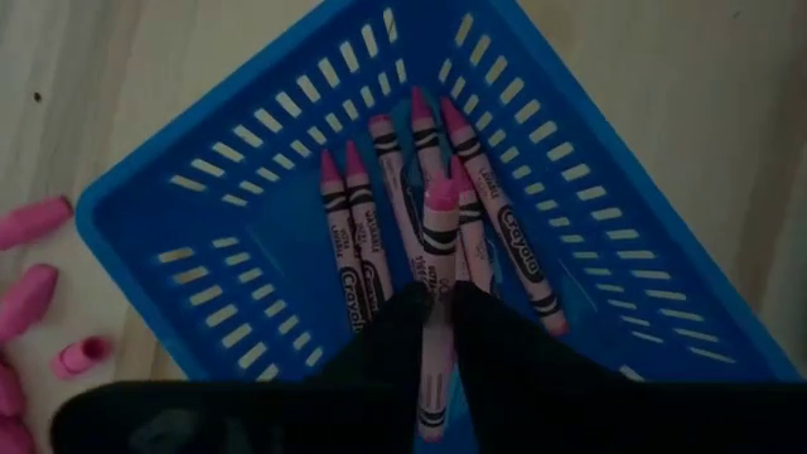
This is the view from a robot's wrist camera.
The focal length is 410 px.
(1) Using the camera's axis convention (x forward, y right, z up), give the vector in inches that goes from the gripper's fingertips to the crayon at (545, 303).
Solution: [1.3, 1.5, -0.2]
